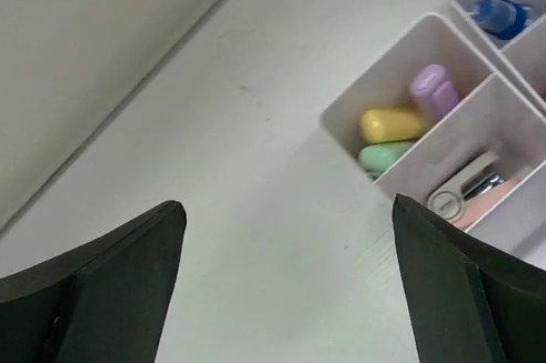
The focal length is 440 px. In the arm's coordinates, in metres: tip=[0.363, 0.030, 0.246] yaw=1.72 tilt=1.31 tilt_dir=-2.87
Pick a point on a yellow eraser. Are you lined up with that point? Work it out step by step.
Yellow eraser: at (384, 125)
Going straight down, the gripper lands at: (428, 281)
Error right in the image ~ 0.005 m, ignoring height (the point only appears left of the landing spot because of the viewpoint)
Error up in the image ~ 0.081 m
Image right, in the arm's axes = (cos(yaw), sin(yaw)) = (cos(1.72), sin(1.72)) = (-0.149, 0.989)
Image up, in the arm's axes = (-sin(yaw), cos(yaw)) = (-0.989, -0.149)
Move = error right * image right + error up * image up = 0.005 * (-0.149, 0.989) + 0.081 * (-0.989, -0.149) = (-0.081, -0.007) m
Target = tip + move = (0.363, 0.030) + (-0.081, -0.007) = (0.282, 0.023) m
Length of the move = sqrt((-0.081)**2 + (-0.007)**2) = 0.081 m
Lined up (within 0.02 m)? 0.081 >= 0.02, so no
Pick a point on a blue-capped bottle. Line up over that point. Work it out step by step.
Blue-capped bottle: at (503, 18)
Going straight down, the gripper lands at: (428, 281)
Error right in the image ~ 0.084 m
Error up in the image ~ 0.129 m
Image right, in the arm's axes = (cos(yaw), sin(yaw)) = (cos(1.72), sin(1.72)) = (-0.149, 0.989)
Image up, in the arm's axes = (-sin(yaw), cos(yaw)) = (-0.989, -0.149)
Move = error right * image right + error up * image up = 0.084 * (-0.149, 0.989) + 0.129 * (-0.989, -0.149) = (-0.140, 0.064) m
Target = tip + move = (0.363, 0.030) + (-0.140, 0.064) = (0.223, 0.094) m
Length of the move = sqrt((-0.140)**2 + 0.064**2) = 0.154 m
Lined up to begin with (within 0.02 m)? 0.154 >= 0.02, so no
